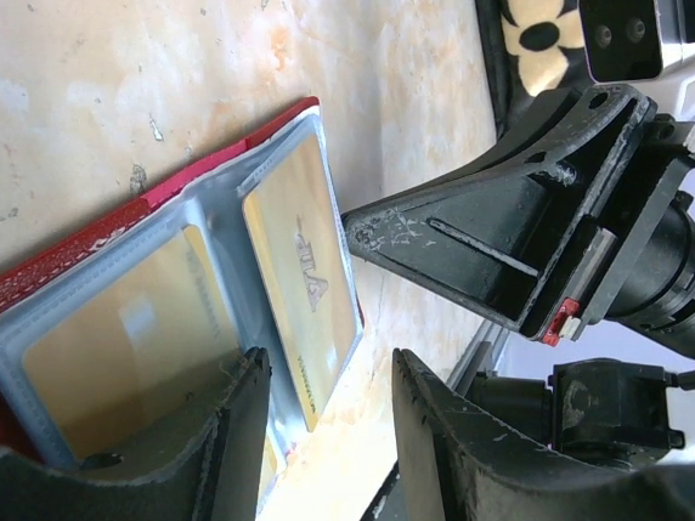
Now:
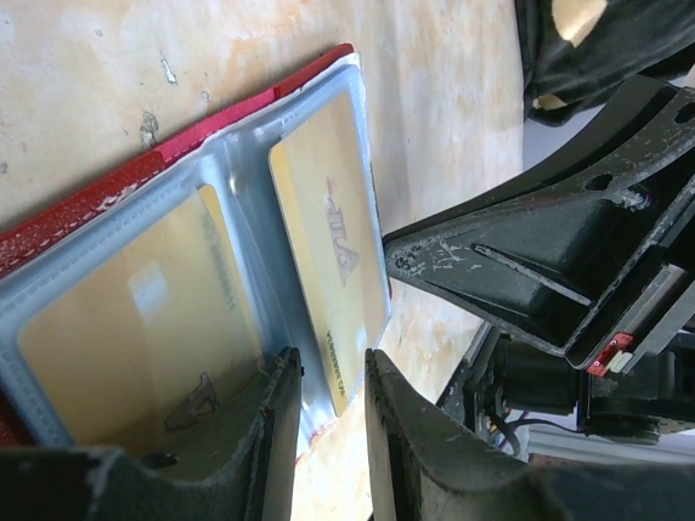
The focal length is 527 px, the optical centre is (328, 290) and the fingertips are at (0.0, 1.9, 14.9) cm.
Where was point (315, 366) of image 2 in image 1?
[287, 385]
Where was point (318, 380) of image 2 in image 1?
[291, 398]
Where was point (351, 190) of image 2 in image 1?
[320, 225]
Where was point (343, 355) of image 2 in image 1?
[313, 374]
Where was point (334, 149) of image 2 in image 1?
[303, 190]
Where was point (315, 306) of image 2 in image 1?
[285, 330]
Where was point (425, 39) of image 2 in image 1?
[396, 97]
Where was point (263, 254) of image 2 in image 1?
[242, 285]
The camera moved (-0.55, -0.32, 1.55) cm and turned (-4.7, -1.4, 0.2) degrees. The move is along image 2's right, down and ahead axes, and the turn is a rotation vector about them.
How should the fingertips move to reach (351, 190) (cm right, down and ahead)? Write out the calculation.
In image 1: (320, 225)
Lens distortion: small
With the camera's turn undone = (320, 225) rotated by (4.7, 1.4, -0.2) degrees = (333, 181)
Disparity in x = 333 − 351 = -18 px
Pixels from centre = 333 − 328 = 5 px
Depth = (focal length × move right − pixels from centre × move ahead) ÷ disparity = (527 × (-0.55) − 5 × 1.55) ÷ (-18) = (-289.85 − 7.75) ÷ (-18) = -297.6 ÷ (-18) = 16.5 cm
Right of the camera = (x − centre x) × depth ÷ focal length = (351 − 328) × 16.5 ÷ 527 = 0.7 cm
Down from the camera = (y − centre y) × depth ÷ focal length = (190 − 290) × 16.5 ÷ 527 = -3.1 cm
From the fingertips = (right, down, depth) − fingertips = (0.7, -3.1, 16.5) − (0.0, 1.9, 14.9) = (0.7, -5.0, 1.6) cm
Between the fingers? no
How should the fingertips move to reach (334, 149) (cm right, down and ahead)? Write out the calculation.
In image 1: (303, 190)
Lens distortion: small
With the camera's turn undone = (303, 190) rotated by (4.7, 1.4, -0.2) degrees = (315, 145)
Disparity in x = 315 − 334 = -19 px
Pixels from centre = 315 − 328 = -13 px
Depth = (focal length × move right − pixels from centre × move ahead) ÷ disparity = (527 × (-0.55) − (-13) × 1.55) ÷ (-19) = (-289.85 − (-20.15)) ÷ (-19) = -269.7 ÷ (-19) = 14.2 cm
Right of the camera = (x − centre x) × depth ÷ focal length = (334 − 328) × 14.2 ÷ 527 = 0.2 cm
Down from the camera = (y − centre y) × depth ÷ focal length = (149 − 290) × 14.2 ÷ 527 = -3.8 cm
From the fingertips = (right, down, depth) − fingertips = (0.2, -3.8, 14.2) − (0.0, 1.9, 14.9) = (0.2, -5.7, -0.7) cm
Between the fingers? no
